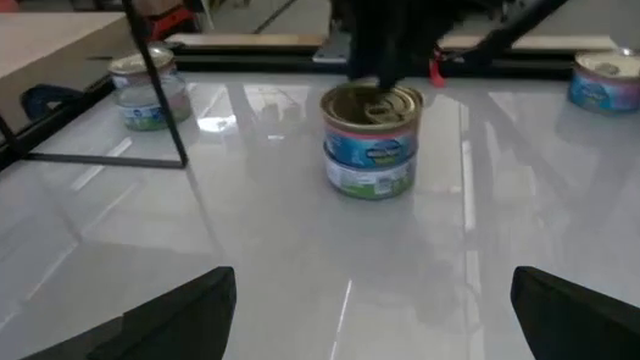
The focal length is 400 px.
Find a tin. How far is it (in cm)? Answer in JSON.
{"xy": [376, 184], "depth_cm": 33.9}
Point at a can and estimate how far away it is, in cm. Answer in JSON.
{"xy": [617, 75], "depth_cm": 42.5}
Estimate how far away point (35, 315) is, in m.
0.27
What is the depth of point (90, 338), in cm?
6.6
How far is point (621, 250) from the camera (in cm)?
29.2
